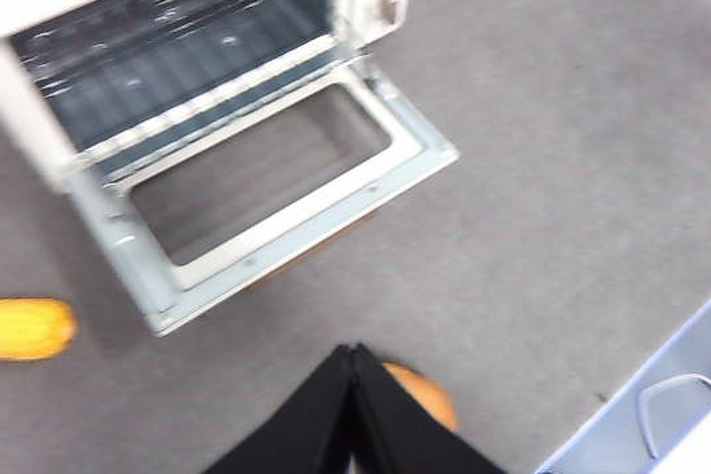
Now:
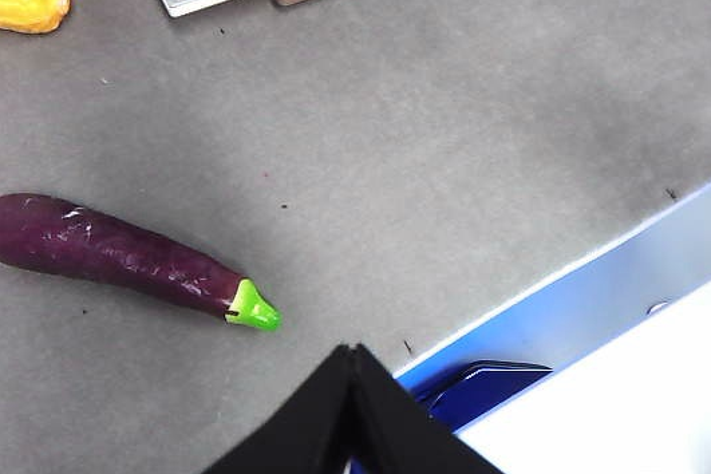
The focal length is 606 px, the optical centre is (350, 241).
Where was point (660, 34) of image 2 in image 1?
[568, 246]
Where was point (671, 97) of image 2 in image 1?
[586, 303]
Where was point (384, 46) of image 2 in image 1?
[340, 303]
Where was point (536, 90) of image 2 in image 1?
[471, 319]
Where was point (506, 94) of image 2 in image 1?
[447, 327]
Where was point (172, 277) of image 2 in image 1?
out of view
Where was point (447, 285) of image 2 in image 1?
out of view
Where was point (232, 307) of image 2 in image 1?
out of view
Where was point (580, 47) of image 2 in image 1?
[502, 272]
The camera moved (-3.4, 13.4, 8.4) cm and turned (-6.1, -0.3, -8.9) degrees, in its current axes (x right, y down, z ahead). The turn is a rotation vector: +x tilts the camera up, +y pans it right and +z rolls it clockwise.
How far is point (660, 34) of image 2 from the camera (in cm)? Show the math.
In image 1: (568, 246)
Lens distortion: small
With the camera's turn undone = (568, 246) rotated by (6.1, 0.3, 8.9) degrees = (574, 216)
Shift in y = 216 − 34 = 182 px
Pixels from centre = 216 − 241 = -25 px
Depth = (focal length × move down − pixels from centre × move ahead) / shift = (606 × 13.4 − (-25) × 8.4) / 182 = (8120.4 − (-210)) / 182 = 8330.4 / 182 = 45.8 cm
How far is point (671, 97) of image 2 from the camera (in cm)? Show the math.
In image 1: (586, 303)
Lens distortion: small
With the camera's turn undone = (586, 303) rotated by (6.1, 0.3, 8.9) degrees = (580, 274)
Shift in y = 274 − 97 = 177 px
Pixels from centre = 274 − 241 = 33 px
Depth = (focal length × move down − pixels from centre × move ahead) / shift = (606 × 13.4 − 33 × 8.4) / 177 = (8120.4 − 277.2) / 177 = 7843.2 / 177 = 44.3 cm
